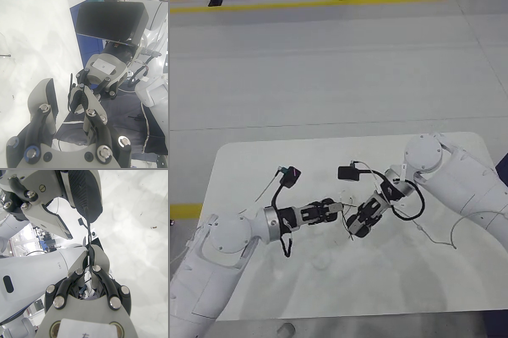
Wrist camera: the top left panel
farther item, point (50, 148) vs point (13, 122): point (13, 122)
range to point (115, 64): 18.0 centimeters
depth reading for point (88, 8): 10.1 centimeters
distant one of point (121, 129), point (111, 85): point (121, 129)
point (35, 56) observed depth: 30.1 centimeters
